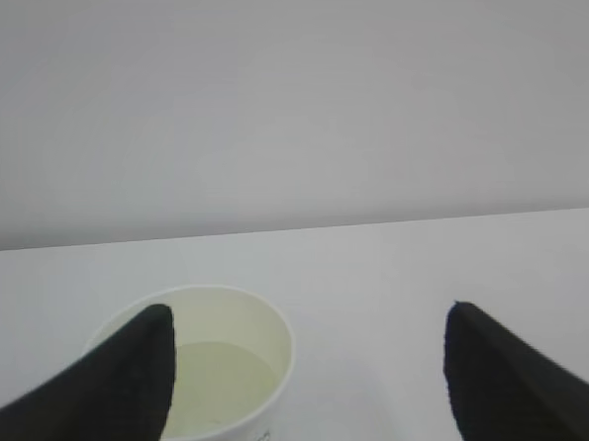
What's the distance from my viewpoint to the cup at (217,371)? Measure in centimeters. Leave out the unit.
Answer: 24.4
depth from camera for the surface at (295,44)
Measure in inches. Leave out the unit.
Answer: 16.9
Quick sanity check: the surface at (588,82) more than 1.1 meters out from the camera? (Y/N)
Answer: N
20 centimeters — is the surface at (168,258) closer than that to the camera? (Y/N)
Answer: N
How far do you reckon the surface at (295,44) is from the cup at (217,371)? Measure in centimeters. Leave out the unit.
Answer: 29.9
